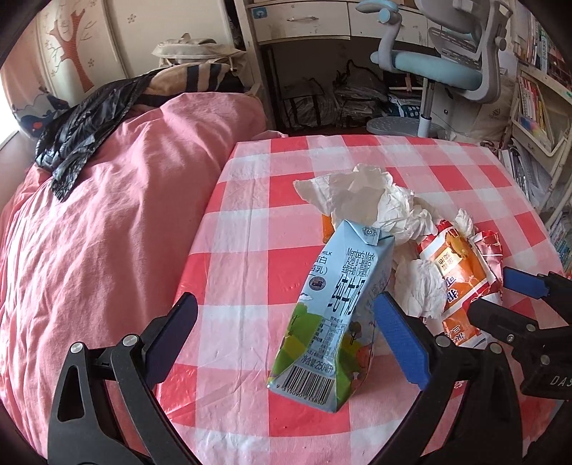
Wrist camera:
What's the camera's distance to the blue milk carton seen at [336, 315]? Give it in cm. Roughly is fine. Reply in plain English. It's 12 centimeters away.
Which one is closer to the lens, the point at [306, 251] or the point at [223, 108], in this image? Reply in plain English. Pretty sure it's the point at [306, 251].
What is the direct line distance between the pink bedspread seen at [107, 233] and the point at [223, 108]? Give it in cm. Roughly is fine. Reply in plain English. Just about 34 centimeters.
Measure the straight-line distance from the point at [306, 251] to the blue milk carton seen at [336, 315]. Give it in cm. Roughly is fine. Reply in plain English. ~9 centimeters
